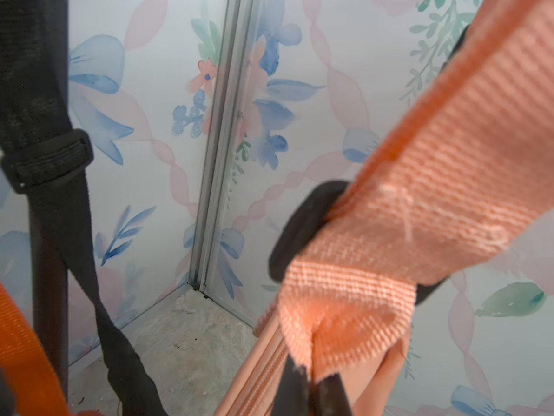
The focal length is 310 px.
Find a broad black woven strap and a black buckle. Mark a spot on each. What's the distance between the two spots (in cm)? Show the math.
Broad black woven strap: pixel (12, 78), depth: about 10.9 cm
Black buckle: pixel (46, 164), depth: about 12.8 cm
Offset in the image plane: about 2.7 cm
Depth offset = 12.8 - 10.9 = 1.9 cm
Straight-line distance = sqrt(offset in the image plane^2 + depth offset^2) = sqrt(2.7^2 + 1.9^2) = 3.3 cm
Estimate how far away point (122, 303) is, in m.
0.52
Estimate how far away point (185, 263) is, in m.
0.63
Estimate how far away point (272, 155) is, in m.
0.55
